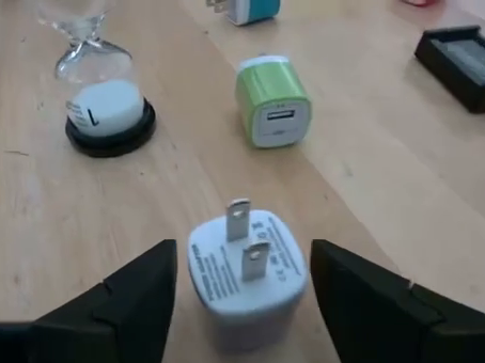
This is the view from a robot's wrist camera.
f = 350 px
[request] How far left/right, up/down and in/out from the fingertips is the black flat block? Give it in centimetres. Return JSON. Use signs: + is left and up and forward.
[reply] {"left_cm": -13.5, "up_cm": 5.3, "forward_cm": 10.1}
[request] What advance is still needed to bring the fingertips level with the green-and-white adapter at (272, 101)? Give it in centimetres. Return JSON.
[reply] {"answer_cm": 5.8}
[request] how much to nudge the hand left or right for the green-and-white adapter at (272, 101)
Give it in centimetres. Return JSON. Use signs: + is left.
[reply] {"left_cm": -1.6}
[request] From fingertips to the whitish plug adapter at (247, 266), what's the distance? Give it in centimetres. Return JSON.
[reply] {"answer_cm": 2.5}
